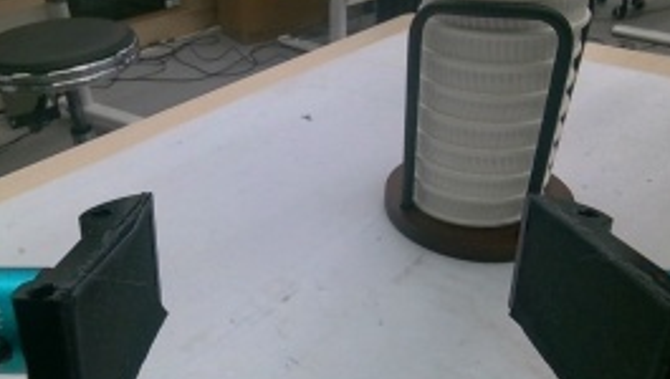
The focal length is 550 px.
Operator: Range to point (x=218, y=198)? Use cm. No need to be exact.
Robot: Looks like 35 cm.
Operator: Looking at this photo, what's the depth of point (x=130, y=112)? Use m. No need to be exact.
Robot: Somewhere near 1.96 m.
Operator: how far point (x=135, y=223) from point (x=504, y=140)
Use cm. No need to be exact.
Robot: Close to 22 cm.
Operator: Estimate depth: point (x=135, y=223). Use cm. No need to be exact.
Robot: 9 cm, roughly.
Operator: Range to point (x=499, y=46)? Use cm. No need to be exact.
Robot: Depth: 25 cm.
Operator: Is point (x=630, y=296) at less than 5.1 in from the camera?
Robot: yes
